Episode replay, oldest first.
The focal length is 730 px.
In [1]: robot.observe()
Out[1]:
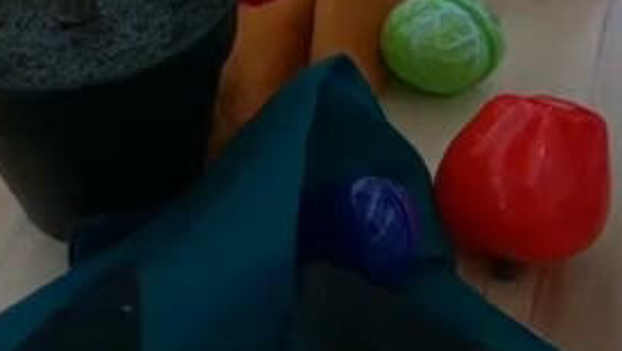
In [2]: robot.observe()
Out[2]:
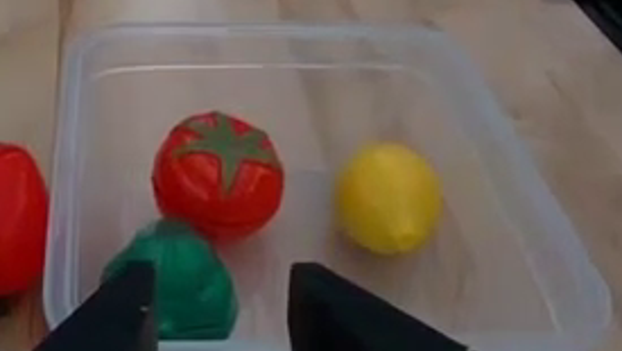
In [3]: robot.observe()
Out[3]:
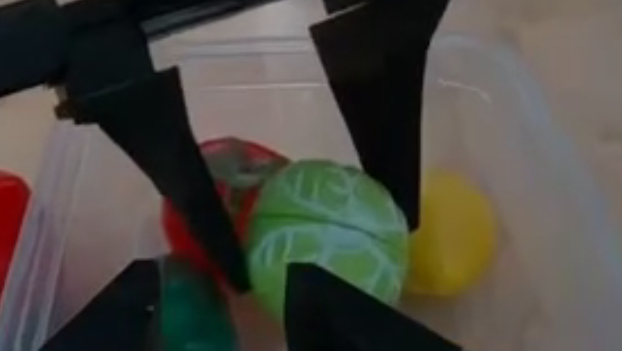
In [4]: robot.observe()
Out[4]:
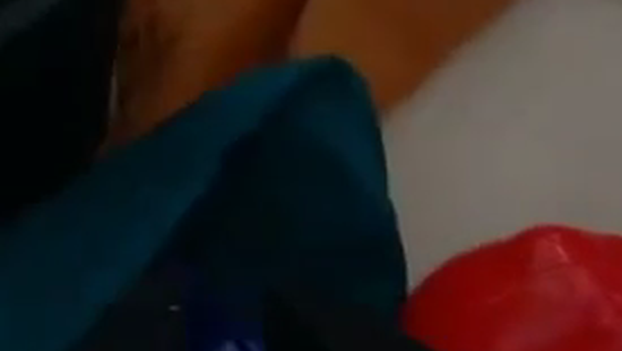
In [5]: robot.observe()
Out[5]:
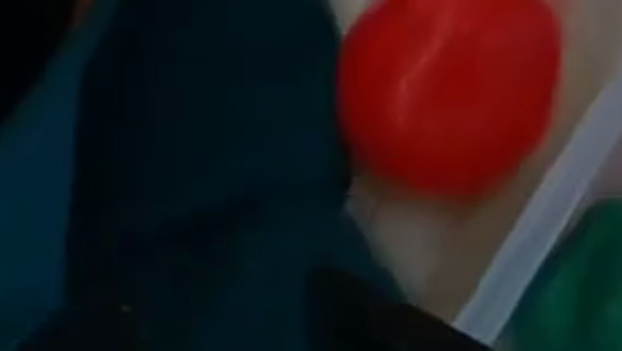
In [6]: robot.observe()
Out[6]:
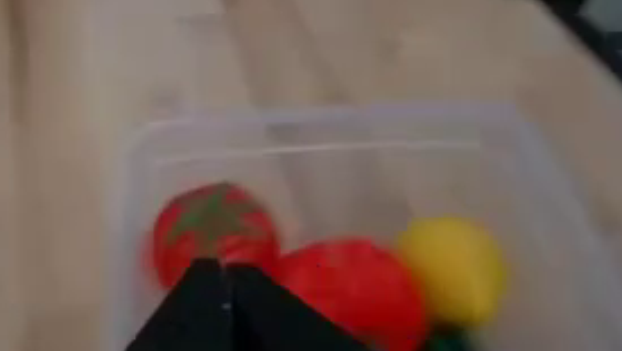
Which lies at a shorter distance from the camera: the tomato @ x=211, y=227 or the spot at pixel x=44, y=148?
The tomato @ x=211, y=227.
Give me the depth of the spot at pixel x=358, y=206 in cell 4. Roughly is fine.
18 centimeters.
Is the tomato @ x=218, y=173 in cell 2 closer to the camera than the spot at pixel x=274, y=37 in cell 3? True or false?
True.
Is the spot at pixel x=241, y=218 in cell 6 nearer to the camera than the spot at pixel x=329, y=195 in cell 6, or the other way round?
The spot at pixel x=241, y=218 in cell 6.
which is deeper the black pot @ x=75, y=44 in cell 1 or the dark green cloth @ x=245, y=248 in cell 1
The black pot.
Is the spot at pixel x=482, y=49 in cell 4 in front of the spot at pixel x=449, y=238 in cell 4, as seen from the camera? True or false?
False.
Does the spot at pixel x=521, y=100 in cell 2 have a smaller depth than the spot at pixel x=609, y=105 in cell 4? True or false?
False.
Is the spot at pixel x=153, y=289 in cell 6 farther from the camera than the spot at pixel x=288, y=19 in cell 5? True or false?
True.
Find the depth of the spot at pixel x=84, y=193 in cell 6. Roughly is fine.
36 centimeters.
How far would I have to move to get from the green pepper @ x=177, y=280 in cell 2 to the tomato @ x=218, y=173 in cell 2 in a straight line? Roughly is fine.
5 centimeters.
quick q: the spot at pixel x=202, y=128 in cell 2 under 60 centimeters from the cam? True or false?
True.
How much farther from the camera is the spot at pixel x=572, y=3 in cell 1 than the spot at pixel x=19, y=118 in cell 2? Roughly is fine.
6 centimeters.
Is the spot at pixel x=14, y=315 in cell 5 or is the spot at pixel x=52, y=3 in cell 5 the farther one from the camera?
The spot at pixel x=52, y=3 in cell 5.
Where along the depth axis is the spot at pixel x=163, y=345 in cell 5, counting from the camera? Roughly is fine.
21 centimeters.
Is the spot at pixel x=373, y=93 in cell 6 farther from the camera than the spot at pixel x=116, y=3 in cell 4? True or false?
True.
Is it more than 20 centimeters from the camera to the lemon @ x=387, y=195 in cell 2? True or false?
True.
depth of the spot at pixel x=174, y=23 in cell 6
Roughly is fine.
47 centimeters.
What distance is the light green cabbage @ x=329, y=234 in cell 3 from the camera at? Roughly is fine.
21 centimeters.
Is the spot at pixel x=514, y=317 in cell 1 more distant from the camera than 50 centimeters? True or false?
False.
